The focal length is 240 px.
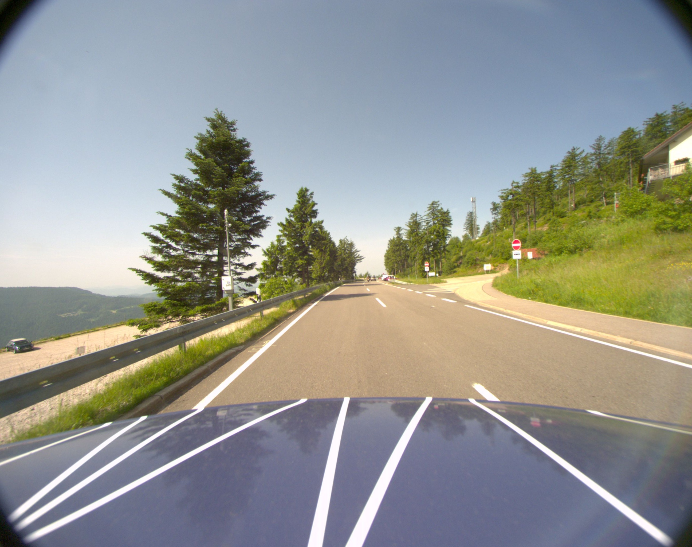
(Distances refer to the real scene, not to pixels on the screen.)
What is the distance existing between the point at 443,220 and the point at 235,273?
7537 centimetres

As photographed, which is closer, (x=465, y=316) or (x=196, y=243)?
(x=465, y=316)

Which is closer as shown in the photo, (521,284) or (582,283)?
(582,283)

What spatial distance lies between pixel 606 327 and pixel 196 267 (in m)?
18.4

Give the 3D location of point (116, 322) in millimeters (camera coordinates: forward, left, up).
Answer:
(46725, 44329, -8935)

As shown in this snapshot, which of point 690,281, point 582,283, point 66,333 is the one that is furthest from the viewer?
point 66,333

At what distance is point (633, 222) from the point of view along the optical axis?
1952 centimetres

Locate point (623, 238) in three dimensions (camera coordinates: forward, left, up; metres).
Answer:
(16.54, -18.83, 2.58)

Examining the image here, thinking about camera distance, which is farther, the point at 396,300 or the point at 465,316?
the point at 396,300

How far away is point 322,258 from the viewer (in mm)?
50744

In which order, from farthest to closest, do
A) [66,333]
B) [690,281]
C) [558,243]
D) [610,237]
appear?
[66,333] > [558,243] > [610,237] > [690,281]

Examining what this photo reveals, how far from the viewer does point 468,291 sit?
17713 mm

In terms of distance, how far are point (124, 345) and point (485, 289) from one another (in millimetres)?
44534

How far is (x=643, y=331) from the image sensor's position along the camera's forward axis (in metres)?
5.81

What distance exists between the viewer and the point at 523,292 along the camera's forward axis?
11985mm

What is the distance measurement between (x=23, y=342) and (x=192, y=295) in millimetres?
40045

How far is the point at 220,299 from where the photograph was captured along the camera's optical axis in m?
14.3

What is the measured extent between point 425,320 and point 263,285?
19314 millimetres

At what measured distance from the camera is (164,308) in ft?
40.3

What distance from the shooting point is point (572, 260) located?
1772 centimetres

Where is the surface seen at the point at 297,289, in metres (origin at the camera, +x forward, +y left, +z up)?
(21.90, 4.52, -1.23)

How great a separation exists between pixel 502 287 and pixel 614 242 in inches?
353

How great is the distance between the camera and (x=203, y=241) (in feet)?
46.3
